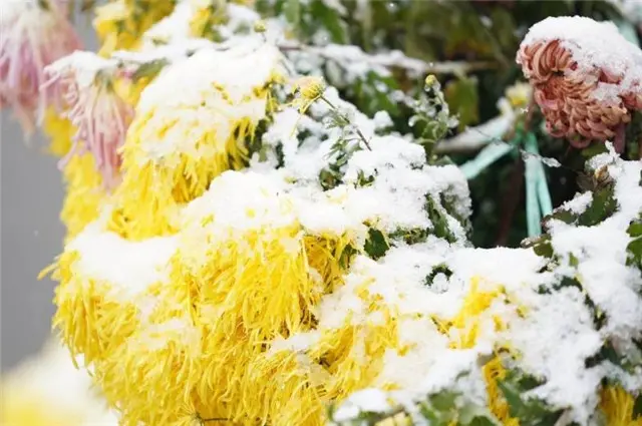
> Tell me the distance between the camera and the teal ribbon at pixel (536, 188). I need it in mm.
682 mm
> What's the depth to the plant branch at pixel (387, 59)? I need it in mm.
772 mm
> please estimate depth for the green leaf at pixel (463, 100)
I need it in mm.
795 mm
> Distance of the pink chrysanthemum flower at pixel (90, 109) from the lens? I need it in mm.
682 mm
